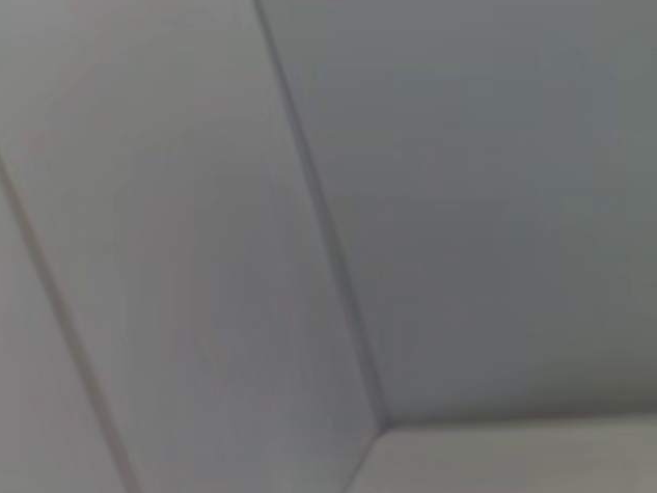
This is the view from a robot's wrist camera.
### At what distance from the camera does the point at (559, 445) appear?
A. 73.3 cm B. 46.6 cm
A. 73.3 cm

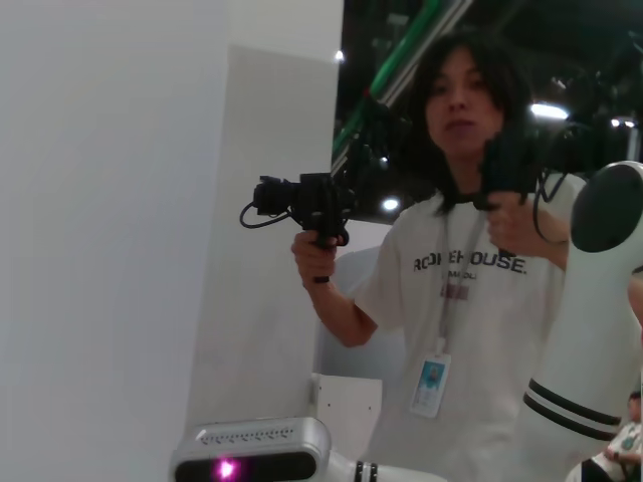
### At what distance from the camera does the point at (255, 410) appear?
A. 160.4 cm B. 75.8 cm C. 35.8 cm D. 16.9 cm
A. 160.4 cm

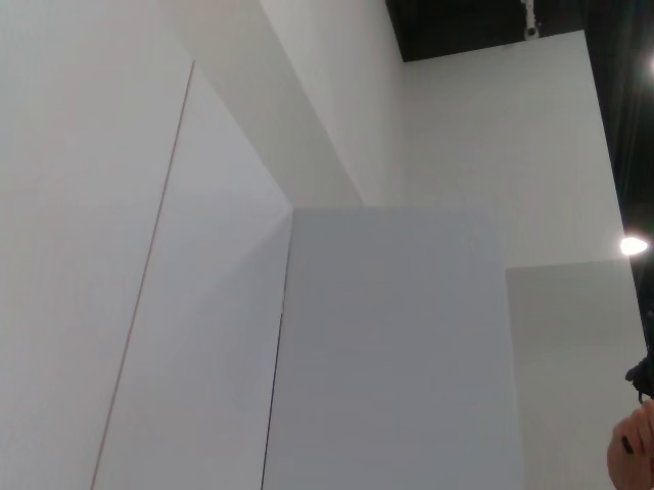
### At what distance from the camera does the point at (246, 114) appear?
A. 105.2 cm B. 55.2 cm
A. 105.2 cm

